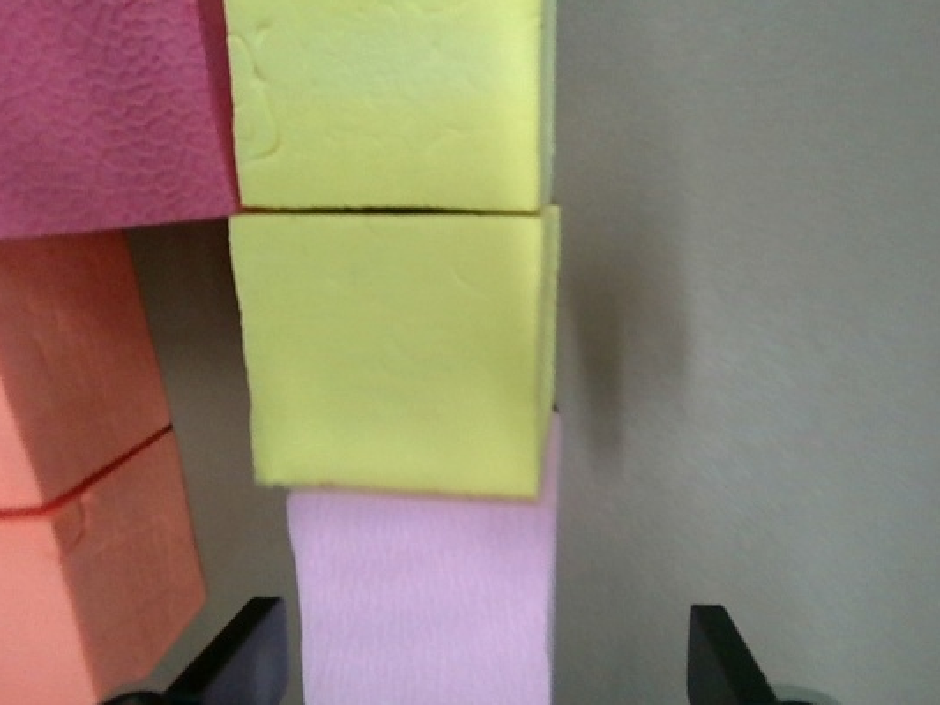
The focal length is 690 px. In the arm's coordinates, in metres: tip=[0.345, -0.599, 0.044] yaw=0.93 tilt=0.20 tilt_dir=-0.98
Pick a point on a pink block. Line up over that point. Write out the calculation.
Pink block: at (424, 607)
Going straight down, the gripper lands at: (490, 636)
Error right in the picture ≈ -0.016 m
Error up in the picture ≈ 0.008 m
Picture right, in the arm's axes = (cos(yaw), sin(yaw)) = (cos(0.93), sin(0.93)) = (0.598, 0.802)
Picture up, in the arm's axes = (-sin(yaw), cos(yaw)) = (-0.802, 0.598)
Move = error right · picture right + error up · picture up = -0.016 · (0.598, 0.802) + 0.008 · (-0.802, 0.598) = (-0.016, -0.008) m
Goal = tip + move = (0.345, -0.599) + (-0.016, -0.008) = (0.329, -0.607) m
Length of the move = √((-0.016)² + (-0.008)²) = 0.018 m
Lined up already (within 0.02 m)? 0.018 < 0.02, so yes
